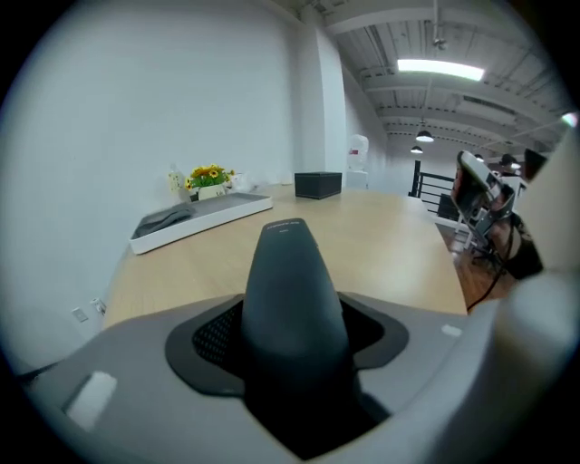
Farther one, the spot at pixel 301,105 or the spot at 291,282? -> The spot at pixel 301,105
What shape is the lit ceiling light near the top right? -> The lit ceiling light is a long, narrow rectangle.
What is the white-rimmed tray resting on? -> The white-rimmed tray is resting on the wooden table.
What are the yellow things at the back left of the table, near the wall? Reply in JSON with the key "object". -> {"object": "flowers"}
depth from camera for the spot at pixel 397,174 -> Approximately 163.0 in
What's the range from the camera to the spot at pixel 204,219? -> Approximately 11.5 in
